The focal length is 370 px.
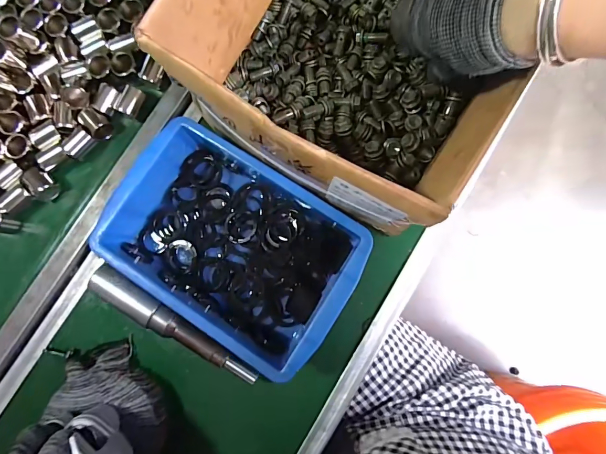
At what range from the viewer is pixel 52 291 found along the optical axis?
35.0cm

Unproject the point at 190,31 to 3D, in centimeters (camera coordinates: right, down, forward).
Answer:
(-8.0, -13.8, 24.7)

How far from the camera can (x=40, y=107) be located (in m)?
0.356

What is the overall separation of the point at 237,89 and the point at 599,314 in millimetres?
1266

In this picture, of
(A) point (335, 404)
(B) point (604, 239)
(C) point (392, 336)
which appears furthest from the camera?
(B) point (604, 239)

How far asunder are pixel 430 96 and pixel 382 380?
0.309 m

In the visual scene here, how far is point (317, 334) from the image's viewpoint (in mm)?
294

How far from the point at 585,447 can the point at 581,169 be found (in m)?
0.713

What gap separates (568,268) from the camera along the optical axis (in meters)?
1.143

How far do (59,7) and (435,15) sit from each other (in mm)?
374

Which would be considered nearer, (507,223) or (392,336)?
(392,336)

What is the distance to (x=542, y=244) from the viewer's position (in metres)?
1.149

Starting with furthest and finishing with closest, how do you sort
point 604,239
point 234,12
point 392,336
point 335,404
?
point 604,239
point 392,336
point 335,404
point 234,12

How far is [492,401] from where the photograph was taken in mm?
441

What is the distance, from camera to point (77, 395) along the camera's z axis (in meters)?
0.322

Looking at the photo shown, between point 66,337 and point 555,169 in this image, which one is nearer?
point 66,337

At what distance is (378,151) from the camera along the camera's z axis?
300 millimetres

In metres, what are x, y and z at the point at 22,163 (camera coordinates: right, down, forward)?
(-0.279, -0.064, 0.353)

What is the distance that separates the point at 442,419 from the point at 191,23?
44.8 centimetres

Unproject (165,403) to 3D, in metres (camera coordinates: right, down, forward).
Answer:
(-0.123, 0.155, 0.337)

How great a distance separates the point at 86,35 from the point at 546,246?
4.141 feet

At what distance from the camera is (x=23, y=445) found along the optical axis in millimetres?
254

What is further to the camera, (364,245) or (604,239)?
(604,239)
